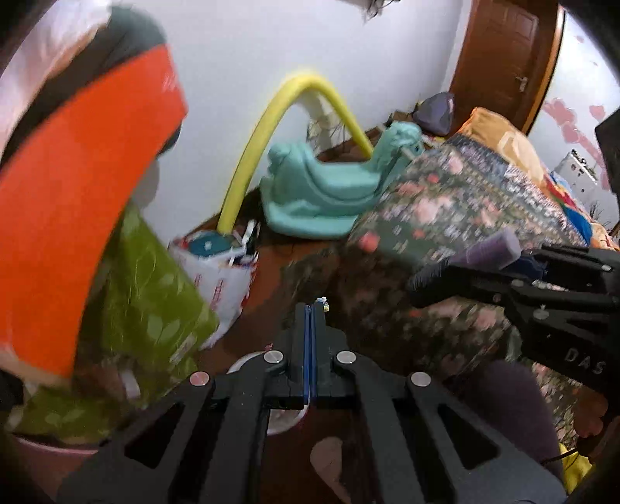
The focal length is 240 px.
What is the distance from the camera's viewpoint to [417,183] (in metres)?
0.419

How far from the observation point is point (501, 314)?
0.825ft

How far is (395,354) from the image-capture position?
1.227ft

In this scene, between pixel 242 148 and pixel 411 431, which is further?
pixel 242 148

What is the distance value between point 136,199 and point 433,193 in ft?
2.426

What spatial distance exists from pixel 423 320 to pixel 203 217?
77.8cm

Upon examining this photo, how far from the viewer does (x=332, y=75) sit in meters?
0.820

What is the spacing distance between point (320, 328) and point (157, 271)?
0.205m

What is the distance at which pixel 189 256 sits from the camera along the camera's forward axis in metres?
0.525

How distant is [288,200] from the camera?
787 mm

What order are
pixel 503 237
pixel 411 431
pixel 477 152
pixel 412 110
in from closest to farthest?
pixel 411 431 → pixel 503 237 → pixel 477 152 → pixel 412 110

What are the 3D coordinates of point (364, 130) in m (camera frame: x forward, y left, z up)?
(1.346, -0.343, 0.759)

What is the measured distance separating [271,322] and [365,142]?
935 millimetres

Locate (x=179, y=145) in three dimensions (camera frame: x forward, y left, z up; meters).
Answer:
(0.559, 0.374, 0.300)

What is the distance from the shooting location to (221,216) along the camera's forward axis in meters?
0.843

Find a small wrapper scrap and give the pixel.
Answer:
(322, 303)

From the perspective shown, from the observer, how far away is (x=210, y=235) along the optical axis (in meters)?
0.797

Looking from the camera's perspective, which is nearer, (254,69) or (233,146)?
(254,69)
